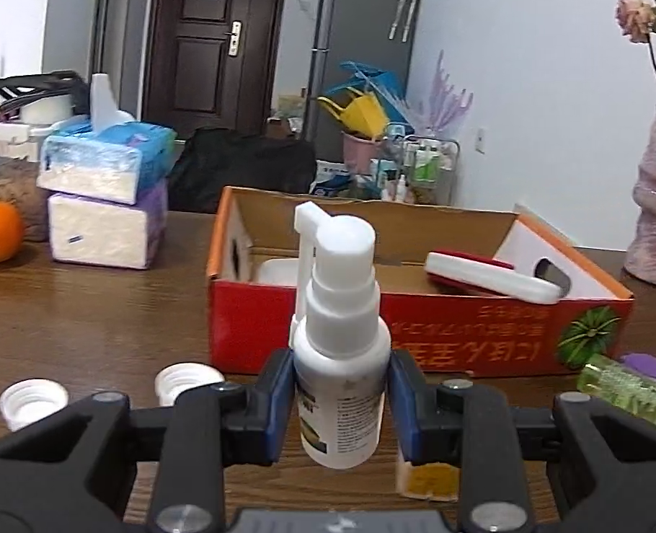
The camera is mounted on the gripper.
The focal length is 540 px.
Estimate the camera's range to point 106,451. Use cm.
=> 7.9 centimetres.
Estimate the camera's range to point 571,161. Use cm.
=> 134.9 centimetres.
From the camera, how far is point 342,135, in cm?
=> 304.5 centimetres.
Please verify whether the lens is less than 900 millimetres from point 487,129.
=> No.
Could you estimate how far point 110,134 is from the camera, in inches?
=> 18.3 inches.
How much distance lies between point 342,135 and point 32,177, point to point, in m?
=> 2.671 metres.
